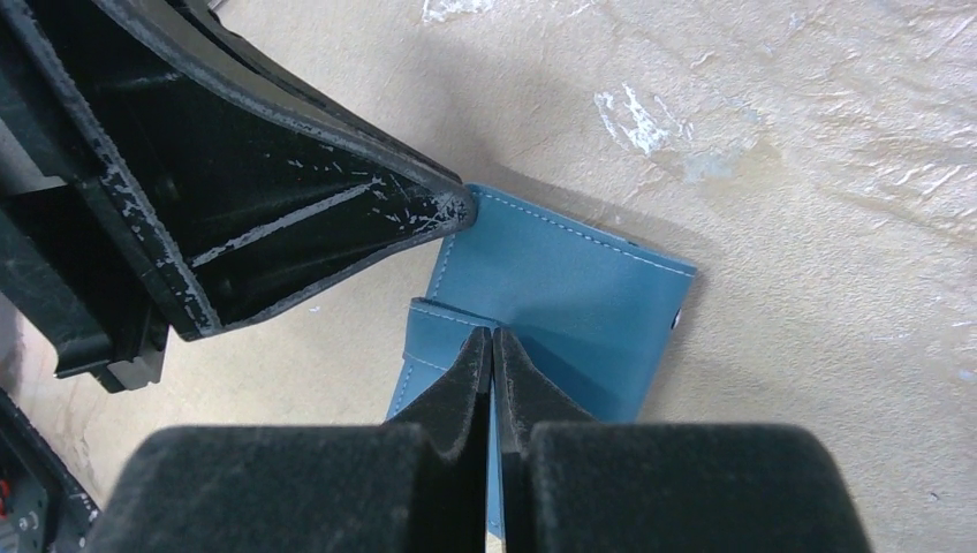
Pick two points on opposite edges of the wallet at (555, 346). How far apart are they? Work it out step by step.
True size ≈ 7.6 cm
Endpoints: (425, 296), (649, 383)
Apparent size = √((649 − 425)² + (383 − 296)²) = 240 px
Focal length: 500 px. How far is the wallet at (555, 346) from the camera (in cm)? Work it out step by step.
Depth = focal length × true size ÷ apparent size = 500 × 7.6 ÷ 240 = 15.8 cm
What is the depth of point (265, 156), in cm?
11.9
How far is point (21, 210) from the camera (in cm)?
8.8
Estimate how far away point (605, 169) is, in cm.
15.2
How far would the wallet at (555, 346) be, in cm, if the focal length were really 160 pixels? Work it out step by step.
Depth = focal length × true size ÷ apparent size = 160 × 7.6 ÷ 240 = 5.1 cm
